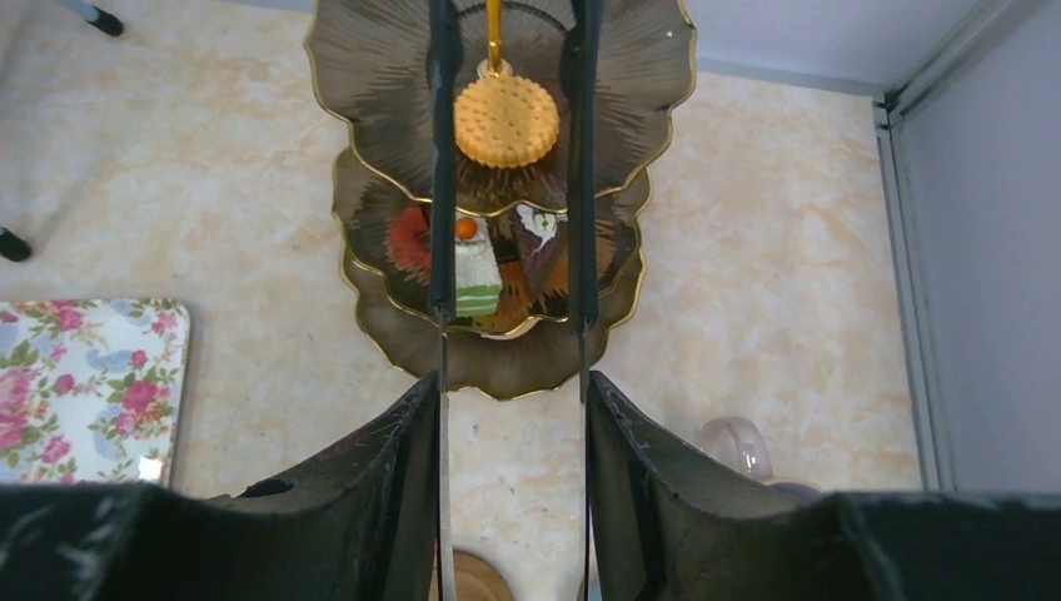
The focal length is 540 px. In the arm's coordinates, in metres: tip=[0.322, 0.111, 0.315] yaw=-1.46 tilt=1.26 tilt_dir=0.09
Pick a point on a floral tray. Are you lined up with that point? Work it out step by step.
Floral tray: at (94, 353)
Going straight down, the gripper lands at: (497, 476)
Offset right in the image: about -0.323 m
Offset up in the image: about 0.089 m
Image right, in the arm's axes = (cos(yaw), sin(yaw)) = (cos(-1.46), sin(-1.46)) = (0.111, -0.994)
Image up, in the arm's axes = (-sin(yaw), cos(yaw)) = (0.994, 0.111)
Move = offset right * image right + offset up * image up = -0.323 * (0.111, -0.994) + 0.089 * (0.994, 0.111) = (0.053, 0.331) m
Target = tip + move = (0.322, 0.111) + (0.053, 0.331) = (0.375, 0.442) m
Distance to move = sqrt(0.053^2 + 0.331^2) = 0.335 m
Lined up (within 0.02 m)? 0.335 >= 0.02, so no
